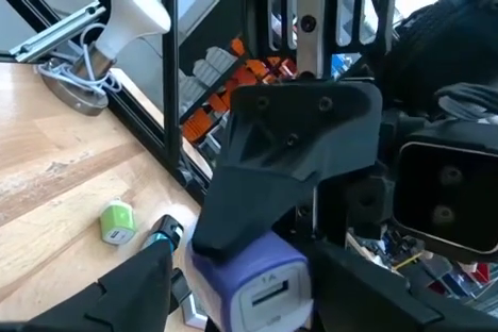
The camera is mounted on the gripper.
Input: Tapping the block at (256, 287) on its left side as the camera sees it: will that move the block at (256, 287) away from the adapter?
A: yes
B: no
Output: A
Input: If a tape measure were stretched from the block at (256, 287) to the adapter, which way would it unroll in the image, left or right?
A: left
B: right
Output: A
